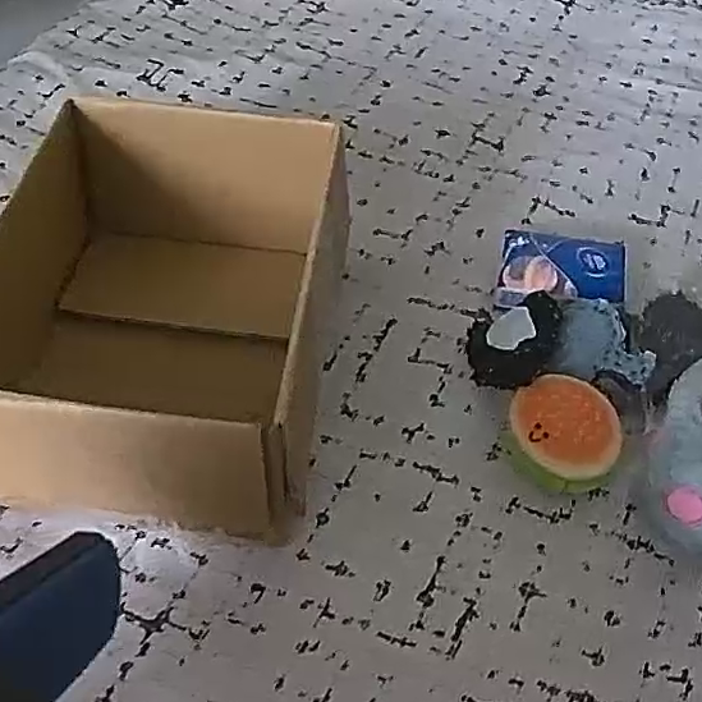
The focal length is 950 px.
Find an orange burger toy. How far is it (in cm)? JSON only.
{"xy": [565, 431], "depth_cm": 43.4}
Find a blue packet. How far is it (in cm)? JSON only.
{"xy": [561, 265], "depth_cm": 52.8}
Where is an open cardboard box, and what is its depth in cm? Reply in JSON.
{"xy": [150, 320], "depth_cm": 48.9}
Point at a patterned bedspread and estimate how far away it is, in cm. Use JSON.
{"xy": [572, 77], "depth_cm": 72.3}
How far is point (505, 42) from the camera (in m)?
0.751
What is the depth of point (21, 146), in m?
0.578
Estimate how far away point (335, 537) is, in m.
0.423
